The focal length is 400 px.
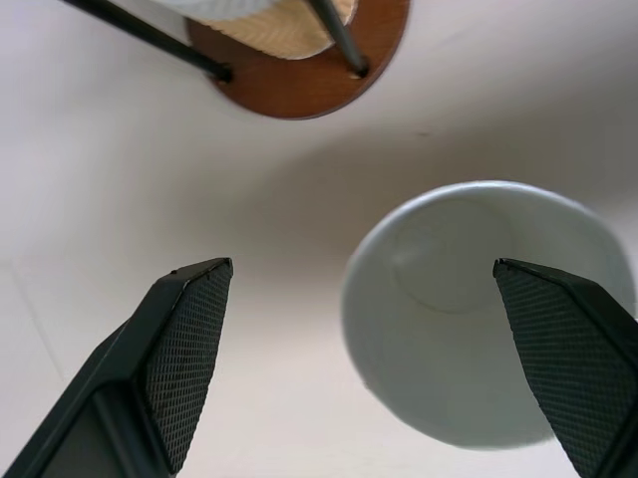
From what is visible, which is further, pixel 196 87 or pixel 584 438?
pixel 196 87

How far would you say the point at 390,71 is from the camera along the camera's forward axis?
17.2cm

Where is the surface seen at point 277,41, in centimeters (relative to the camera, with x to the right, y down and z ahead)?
(-1.4, -6.9, 13.4)

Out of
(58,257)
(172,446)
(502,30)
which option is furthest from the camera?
(58,257)

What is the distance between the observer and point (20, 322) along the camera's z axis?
0.240m

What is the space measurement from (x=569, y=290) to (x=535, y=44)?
130 millimetres

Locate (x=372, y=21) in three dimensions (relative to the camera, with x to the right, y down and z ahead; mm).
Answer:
(23, -94, 166)

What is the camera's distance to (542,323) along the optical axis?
0.268ft

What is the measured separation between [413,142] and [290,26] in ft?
0.248

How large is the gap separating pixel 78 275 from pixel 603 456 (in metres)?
0.246

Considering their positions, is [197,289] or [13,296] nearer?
[197,289]

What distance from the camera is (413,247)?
17.4 cm

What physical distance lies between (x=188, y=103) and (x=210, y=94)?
0.012m

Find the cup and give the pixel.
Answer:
(478,310)

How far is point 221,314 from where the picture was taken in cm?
9.6

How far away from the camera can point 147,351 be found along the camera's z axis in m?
0.060

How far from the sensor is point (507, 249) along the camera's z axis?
0.162 metres

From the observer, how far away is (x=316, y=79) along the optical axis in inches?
6.82
